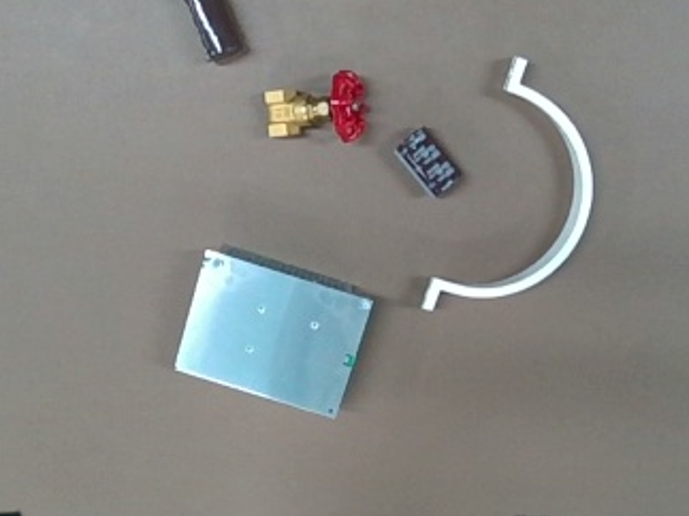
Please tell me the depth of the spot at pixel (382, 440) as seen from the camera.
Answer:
It's roughly 673 mm from the lens.
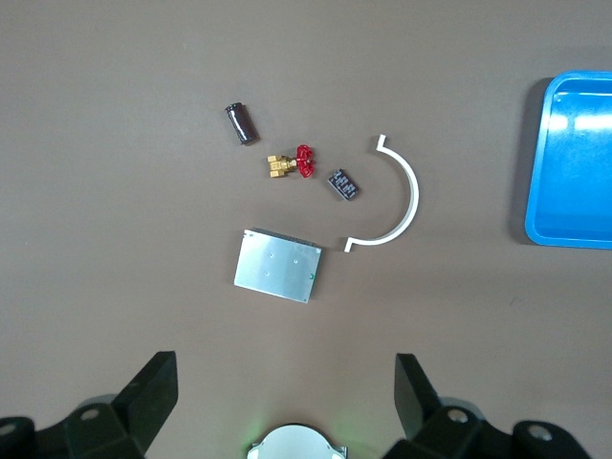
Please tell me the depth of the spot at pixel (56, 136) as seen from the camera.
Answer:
It's roughly 637 mm from the lens.
